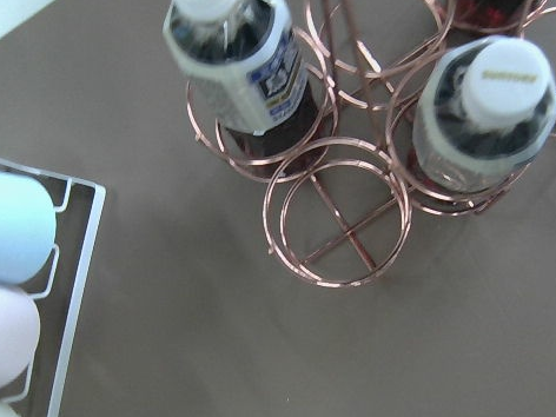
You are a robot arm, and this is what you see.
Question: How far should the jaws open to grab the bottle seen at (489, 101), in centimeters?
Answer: 6.6 centimeters.

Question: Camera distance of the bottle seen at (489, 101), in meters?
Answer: 0.257 meters.

